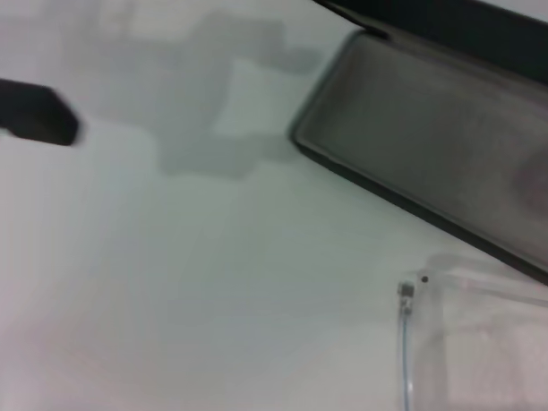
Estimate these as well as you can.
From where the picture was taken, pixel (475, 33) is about 17 centimetres away.
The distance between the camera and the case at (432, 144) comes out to 24 centimetres.
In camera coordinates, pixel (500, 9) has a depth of 17 centimetres.
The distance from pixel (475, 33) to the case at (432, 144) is 7 centimetres.
